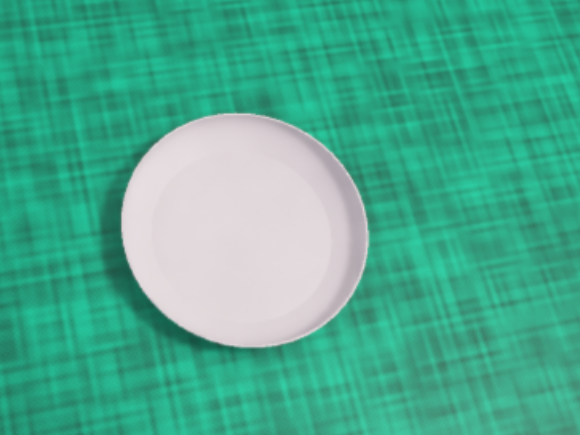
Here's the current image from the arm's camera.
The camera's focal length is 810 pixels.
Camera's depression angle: 64°
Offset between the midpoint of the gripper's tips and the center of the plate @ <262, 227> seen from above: 17.5 centimeters
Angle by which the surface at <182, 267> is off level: 0°
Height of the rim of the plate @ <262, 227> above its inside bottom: 1.4 centimeters
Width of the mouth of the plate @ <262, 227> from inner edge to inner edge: 13.0 centimeters
